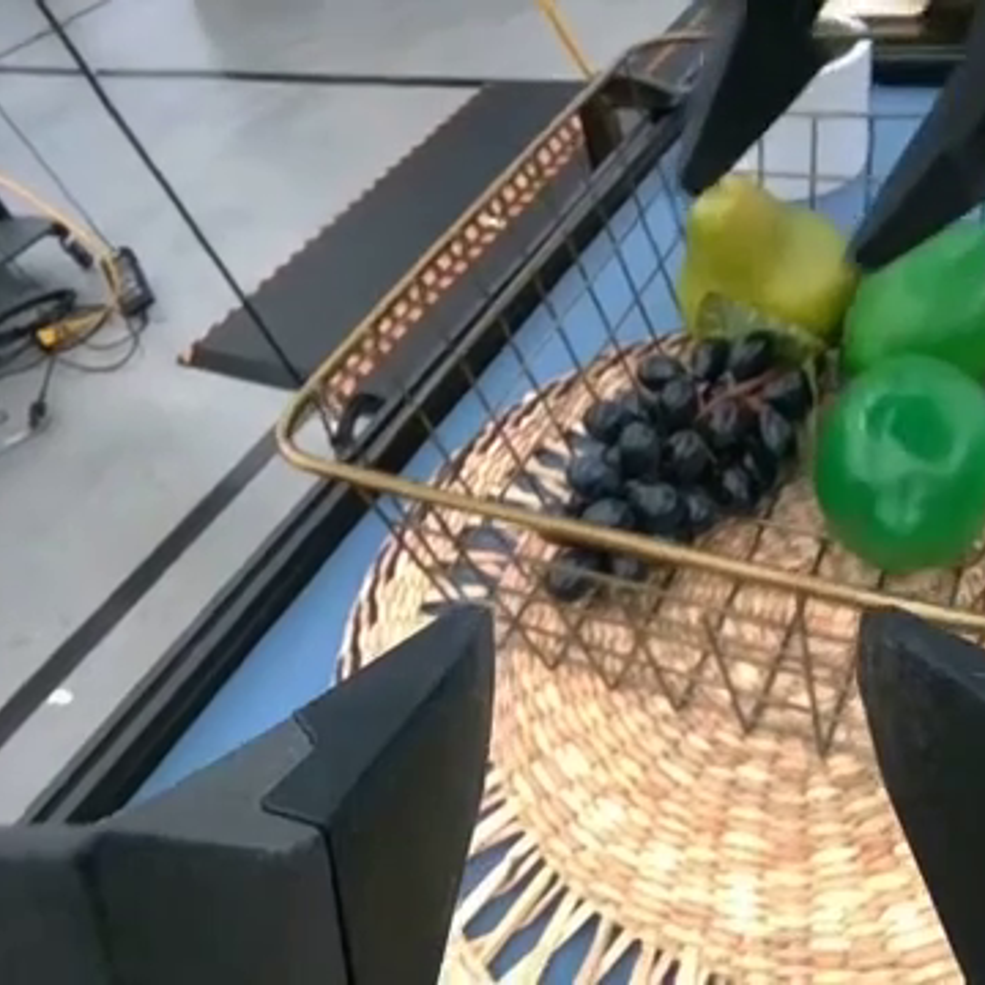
what in-plane offset gets the end effector aligned with the pear located at <759, 261> in the wrist cam view
Measure in cm. Number only. Use signs: + is right and down. -> +5.5, -2.3
How far from the tips of my gripper is the basket located at <622, 493> in cm? Number only. -> 22.0
In gripper-forward terms, how far away is the pear located at <759, 261> from the tips in cm? Number only. -> 28.9
